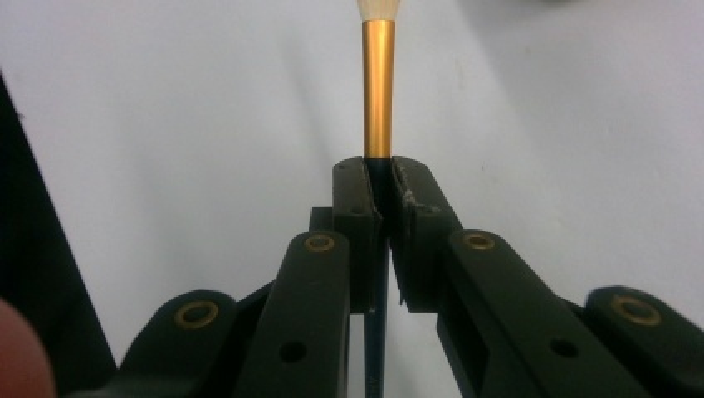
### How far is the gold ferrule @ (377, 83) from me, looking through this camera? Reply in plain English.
It's 8.9 centimeters away.

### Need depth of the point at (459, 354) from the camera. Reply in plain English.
Its depth is about 7.0 centimeters.

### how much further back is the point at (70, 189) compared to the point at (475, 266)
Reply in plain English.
It's 11.3 centimeters deeper.

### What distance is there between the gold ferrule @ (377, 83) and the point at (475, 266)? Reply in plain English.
About 5.0 centimeters.

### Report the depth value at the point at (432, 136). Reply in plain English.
Depth: 17.0 centimeters.

